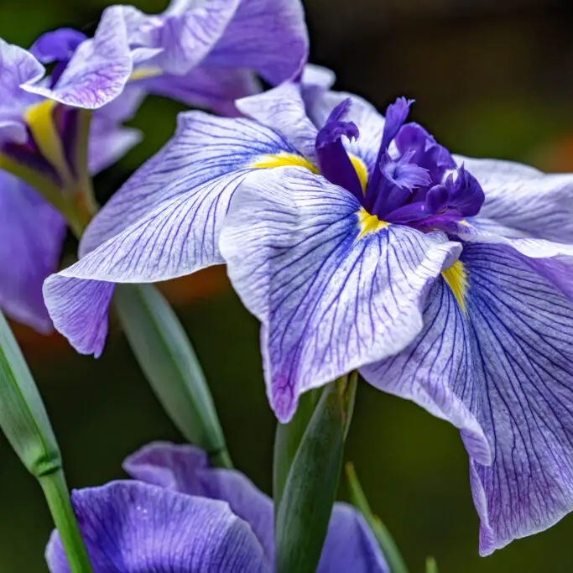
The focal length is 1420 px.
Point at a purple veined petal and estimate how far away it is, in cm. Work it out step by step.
Location: (518, 388)
Endpoints: (469, 241), (562, 516)
Span in the image = √((562 - 469)² + (516 - 241)²) = 290 px
Actual span ≈ 7.0 cm
Depth = focal length × actual span / span in the image = 1420 × 7.0 / 290 = 34.3 cm
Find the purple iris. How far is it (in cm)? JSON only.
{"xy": [393, 281], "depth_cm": 32.7}
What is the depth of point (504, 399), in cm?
33.8
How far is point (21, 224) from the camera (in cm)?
43.8
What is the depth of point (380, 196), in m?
0.370
